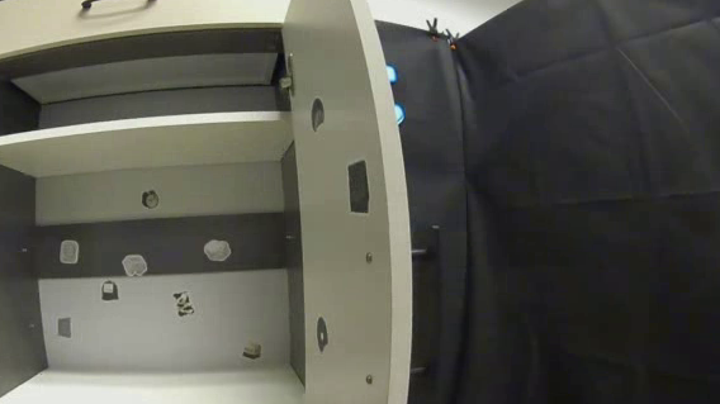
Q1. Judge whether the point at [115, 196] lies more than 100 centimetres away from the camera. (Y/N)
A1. N.

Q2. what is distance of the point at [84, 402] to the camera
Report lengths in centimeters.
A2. 43.7 centimetres.

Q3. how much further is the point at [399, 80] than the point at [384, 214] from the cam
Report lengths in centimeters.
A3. 98.5 centimetres.

